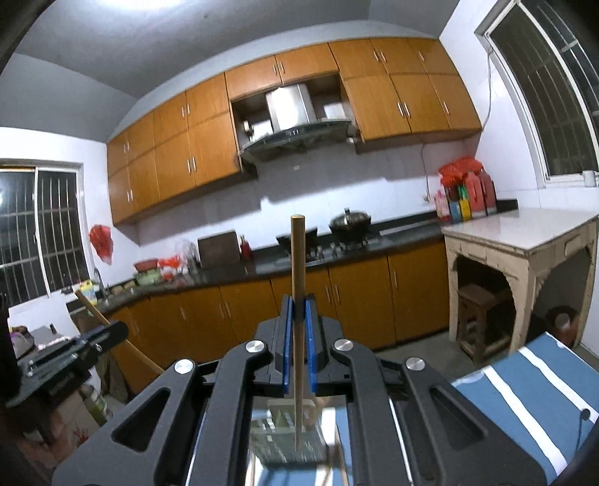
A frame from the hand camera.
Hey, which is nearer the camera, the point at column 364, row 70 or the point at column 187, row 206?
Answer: The point at column 364, row 70.
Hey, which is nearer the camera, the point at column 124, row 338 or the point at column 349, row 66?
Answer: The point at column 124, row 338.
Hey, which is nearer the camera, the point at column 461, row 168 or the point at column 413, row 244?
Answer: The point at column 413, row 244.
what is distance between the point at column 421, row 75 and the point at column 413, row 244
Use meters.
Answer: 1.38 meters.
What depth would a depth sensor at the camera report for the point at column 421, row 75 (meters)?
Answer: 1.29 meters.
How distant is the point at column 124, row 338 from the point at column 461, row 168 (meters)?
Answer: 2.14 meters.
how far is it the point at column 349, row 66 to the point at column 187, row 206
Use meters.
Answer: 1.95 meters.
